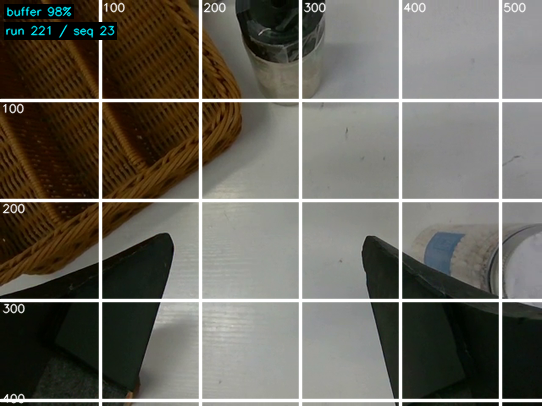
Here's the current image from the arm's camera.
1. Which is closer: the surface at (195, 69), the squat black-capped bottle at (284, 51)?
squat black-capped bottle at (284, 51)
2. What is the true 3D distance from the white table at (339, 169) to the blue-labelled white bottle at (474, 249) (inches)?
5.9
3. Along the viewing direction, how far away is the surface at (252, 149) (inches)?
12.9
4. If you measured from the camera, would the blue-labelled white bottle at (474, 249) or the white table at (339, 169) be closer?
blue-labelled white bottle
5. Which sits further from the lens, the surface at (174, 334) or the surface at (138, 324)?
surface at (174, 334)
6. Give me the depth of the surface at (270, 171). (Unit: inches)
12.8
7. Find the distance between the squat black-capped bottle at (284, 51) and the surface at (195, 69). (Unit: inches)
5.4
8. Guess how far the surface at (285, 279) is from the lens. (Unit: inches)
12.4
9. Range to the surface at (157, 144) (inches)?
12.9
